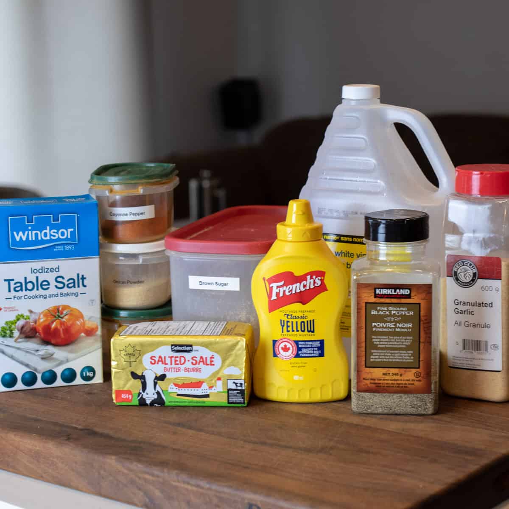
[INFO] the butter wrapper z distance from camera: 102.9 cm.
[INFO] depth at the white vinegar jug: 108.5 cm.
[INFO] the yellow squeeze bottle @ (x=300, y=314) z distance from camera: 101.9 cm.
